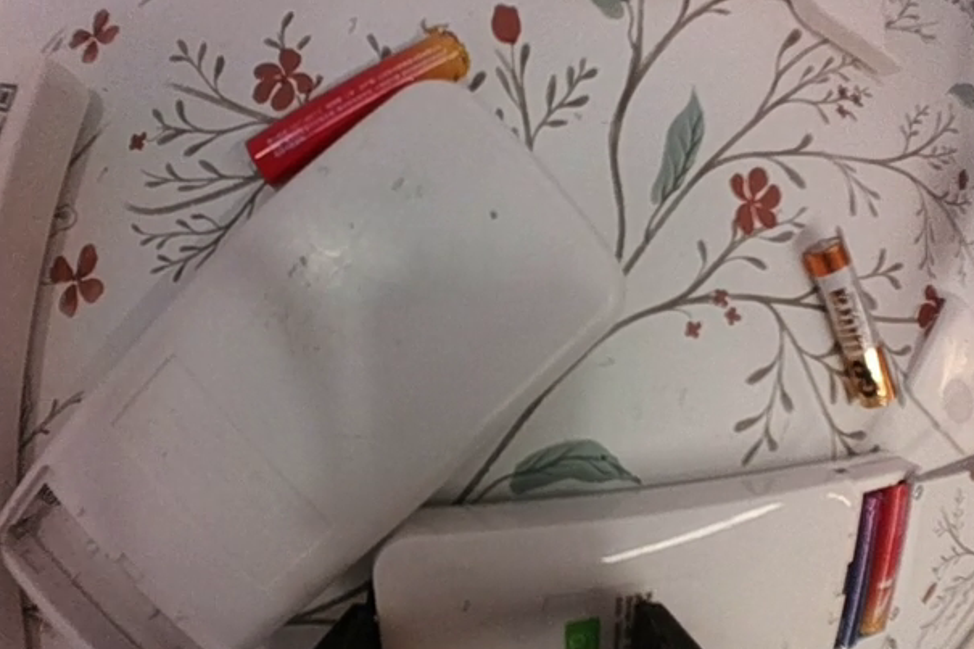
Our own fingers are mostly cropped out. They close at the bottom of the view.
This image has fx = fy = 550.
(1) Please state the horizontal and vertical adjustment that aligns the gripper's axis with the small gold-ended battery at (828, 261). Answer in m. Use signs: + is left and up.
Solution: [-0.072, 0.059]
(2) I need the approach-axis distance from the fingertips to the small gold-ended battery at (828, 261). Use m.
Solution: 0.044
